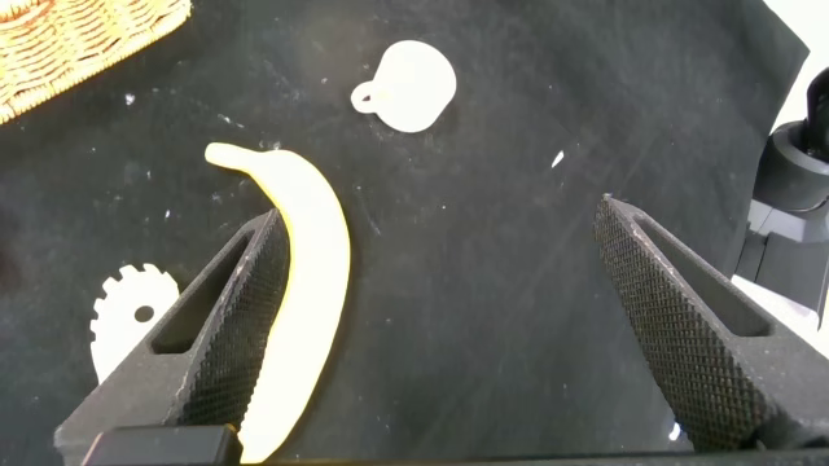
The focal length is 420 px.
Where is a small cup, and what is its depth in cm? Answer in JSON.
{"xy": [409, 91], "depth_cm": 28.5}
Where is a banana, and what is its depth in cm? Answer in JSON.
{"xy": [289, 179], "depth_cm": 24.9}
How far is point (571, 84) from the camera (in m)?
0.397
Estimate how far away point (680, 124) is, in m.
0.432
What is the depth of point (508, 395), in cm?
27.7
